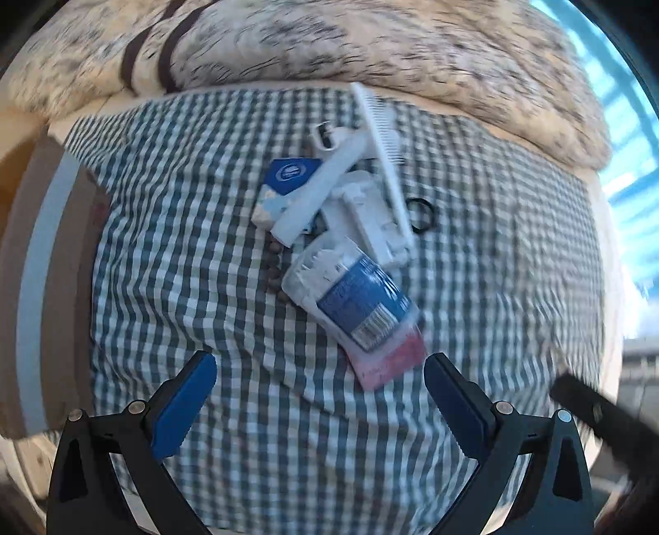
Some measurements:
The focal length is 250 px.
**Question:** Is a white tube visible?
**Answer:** Yes.

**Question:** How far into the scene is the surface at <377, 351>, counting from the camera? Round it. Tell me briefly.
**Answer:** Around 0.18 m.

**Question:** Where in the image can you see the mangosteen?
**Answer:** This image doesn't seem to have a mangosteen in it.

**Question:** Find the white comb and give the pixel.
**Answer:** <381, 152>

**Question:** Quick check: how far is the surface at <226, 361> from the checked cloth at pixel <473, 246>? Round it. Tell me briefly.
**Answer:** Best guess: 0.26 m.

